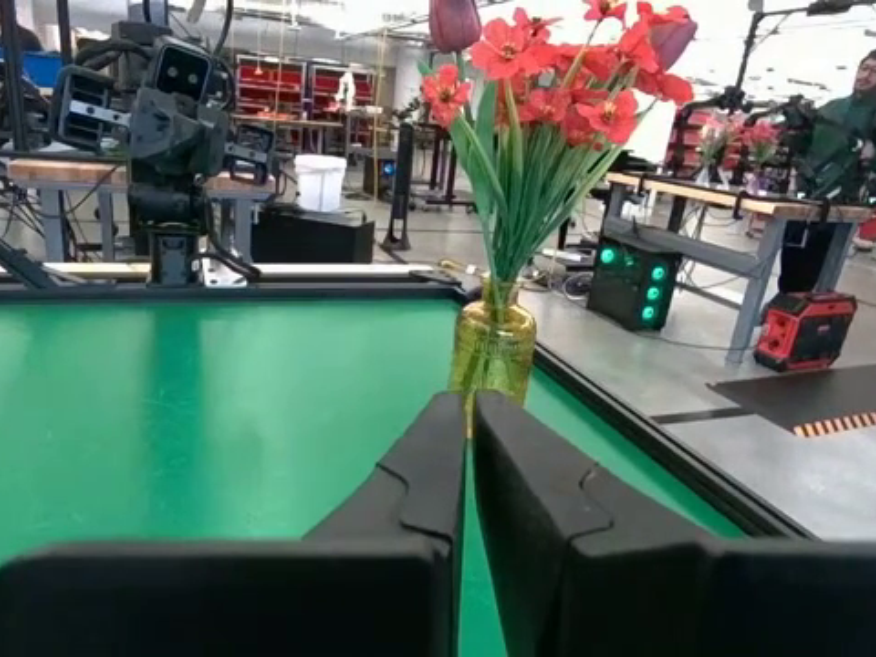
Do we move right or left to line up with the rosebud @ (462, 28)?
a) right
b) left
a
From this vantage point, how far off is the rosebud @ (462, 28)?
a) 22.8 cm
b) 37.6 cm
b
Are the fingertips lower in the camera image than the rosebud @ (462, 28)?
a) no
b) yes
b
